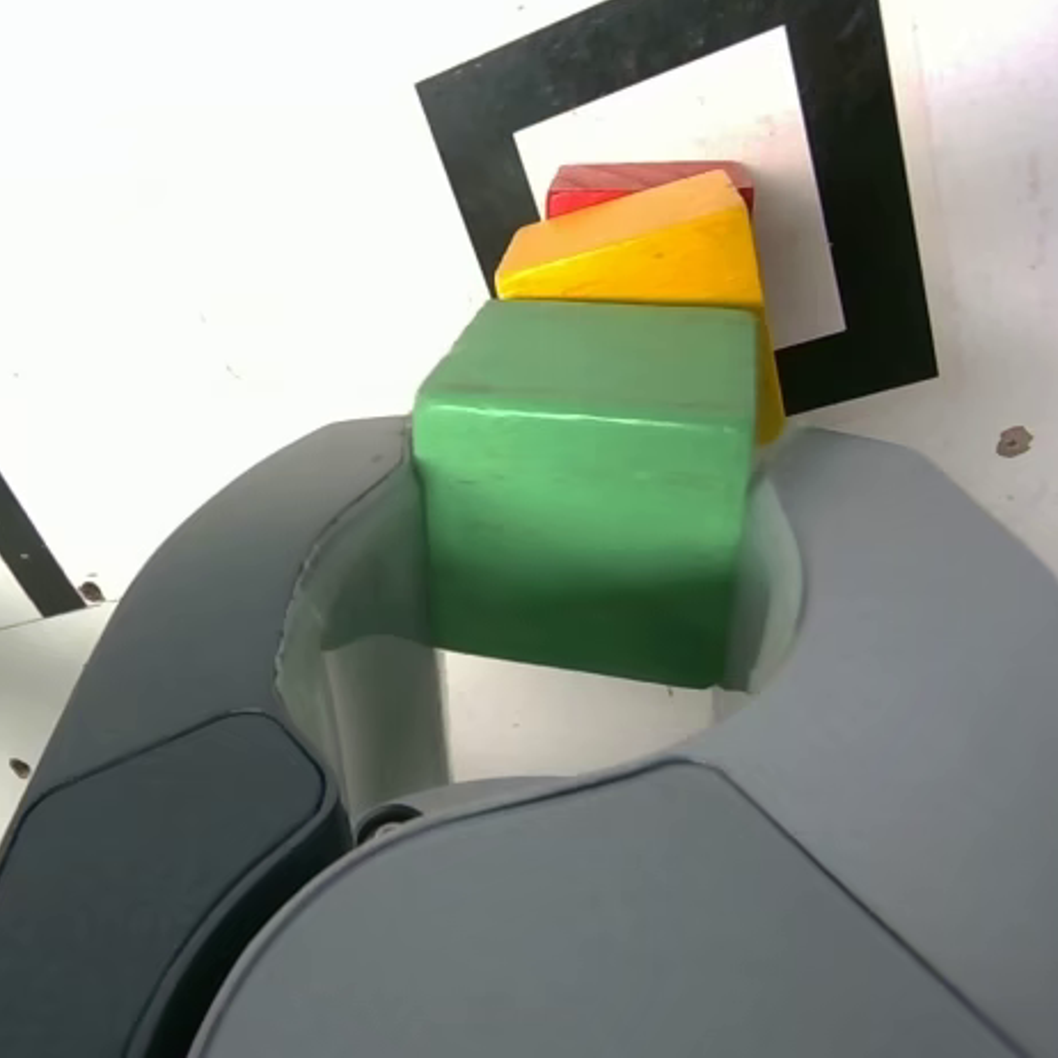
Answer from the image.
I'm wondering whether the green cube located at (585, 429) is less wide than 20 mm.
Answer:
No
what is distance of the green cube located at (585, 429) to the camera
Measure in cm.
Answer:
9.9
